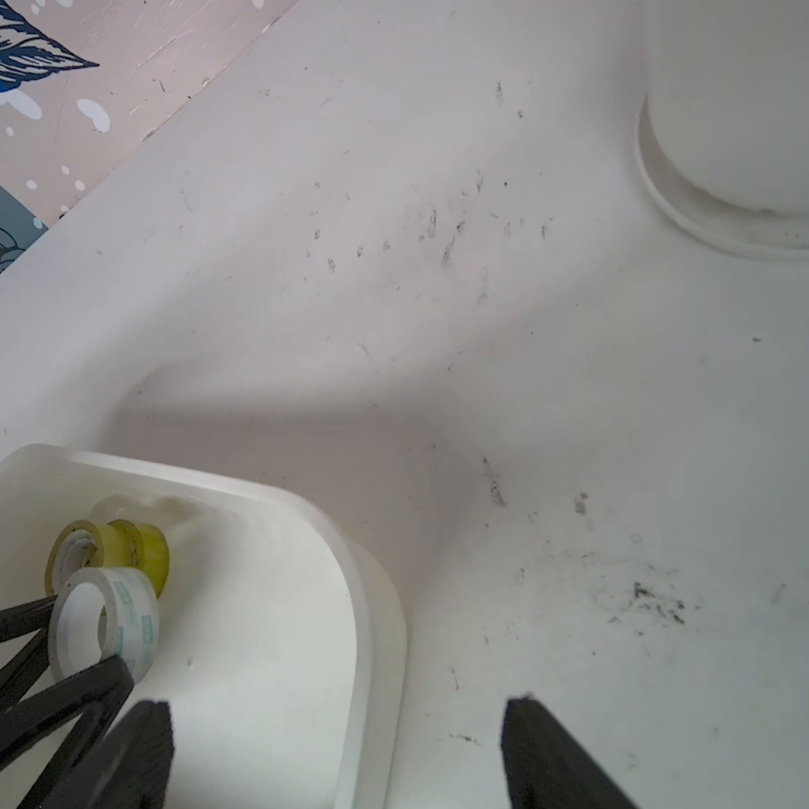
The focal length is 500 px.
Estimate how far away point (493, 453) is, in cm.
21.3
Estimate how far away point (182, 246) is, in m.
0.354
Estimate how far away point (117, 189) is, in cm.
41.7
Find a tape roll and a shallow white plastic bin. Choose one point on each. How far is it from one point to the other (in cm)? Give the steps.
Tape roll: at (90, 634), depth: about 19.9 cm
Shallow white plastic bin: at (282, 646), depth: about 23.2 cm
Offset in the image plane: about 7.6 cm
Depth offset = 23.2 - 19.9 = 3.3 cm
Distance = sqrt(offset in the image plane^2 + depth offset^2) = sqrt(7.6^2 + 3.3^2) = 8.3 cm
